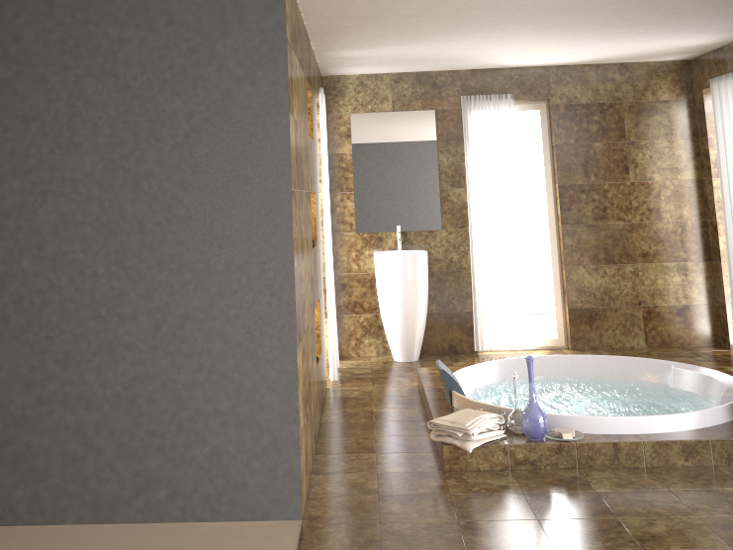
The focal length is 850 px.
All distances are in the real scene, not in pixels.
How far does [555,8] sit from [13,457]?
12.7ft

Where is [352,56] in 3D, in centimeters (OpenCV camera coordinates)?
(-10, -171, 667)

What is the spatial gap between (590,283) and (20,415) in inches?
205

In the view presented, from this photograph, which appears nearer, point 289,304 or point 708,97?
point 289,304

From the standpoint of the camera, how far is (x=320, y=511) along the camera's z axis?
4172 mm

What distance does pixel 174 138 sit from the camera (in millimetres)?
3930

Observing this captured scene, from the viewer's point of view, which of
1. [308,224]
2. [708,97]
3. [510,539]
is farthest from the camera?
[708,97]

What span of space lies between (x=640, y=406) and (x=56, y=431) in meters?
3.39

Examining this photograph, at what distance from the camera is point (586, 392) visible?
19.6ft

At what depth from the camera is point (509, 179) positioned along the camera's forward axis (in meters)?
7.72

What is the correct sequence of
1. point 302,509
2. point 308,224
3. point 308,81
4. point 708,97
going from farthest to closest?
point 708,97 → point 308,81 → point 308,224 → point 302,509

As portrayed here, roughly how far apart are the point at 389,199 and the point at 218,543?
172 inches

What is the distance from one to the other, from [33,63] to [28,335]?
4.13 feet

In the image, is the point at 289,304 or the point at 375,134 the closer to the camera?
the point at 289,304

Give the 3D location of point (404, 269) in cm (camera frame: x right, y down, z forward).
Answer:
(31, -6, 738)

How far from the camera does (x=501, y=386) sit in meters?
6.16

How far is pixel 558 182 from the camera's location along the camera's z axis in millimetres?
7763

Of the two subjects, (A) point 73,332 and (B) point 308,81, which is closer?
(A) point 73,332

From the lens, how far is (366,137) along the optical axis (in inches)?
304

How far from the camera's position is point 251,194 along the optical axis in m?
3.96

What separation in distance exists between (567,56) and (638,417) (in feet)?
11.5

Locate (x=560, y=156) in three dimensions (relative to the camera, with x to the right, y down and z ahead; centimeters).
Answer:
(174, -105, 775)

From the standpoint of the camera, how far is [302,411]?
422 centimetres
